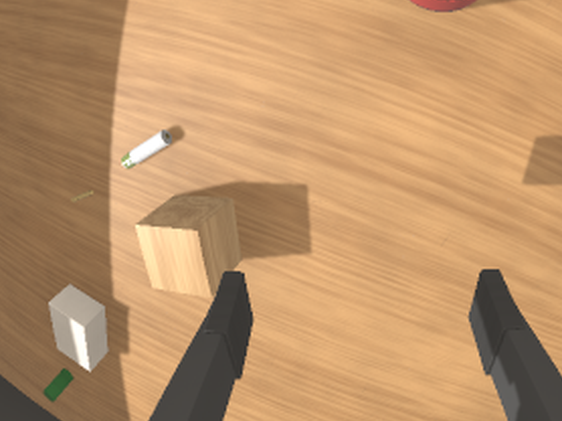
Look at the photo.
Q1. How far back from the lens is the cylinder near <57, 385>? Roughly is fine. Spell it out.
A1. Forty-six centimetres.

Q2. How far is the box near <79, 326> from me, looking through this camera? Roughly is fine. Spell it out.
A2. Thirty-five centimetres.

Q3. The block near <191, 243> is how far from the camera? Roughly is fine. Spell it out.
A3. Twenty-four centimetres.

Q4. What distance is the point at <263, 185> from the camera at? Roughly is fine. Spell it out.
A4. Twenty-six centimetres.

Q5. camera to the battery near <146, 148> distance pls
Roughly is fine. Spell it out.
A5. Twenty-seven centimetres.

Q6. Depth reading at the point at <7, 417>? Roughly is fine. Spell it out.
A6. Fifty-seven centimetres.

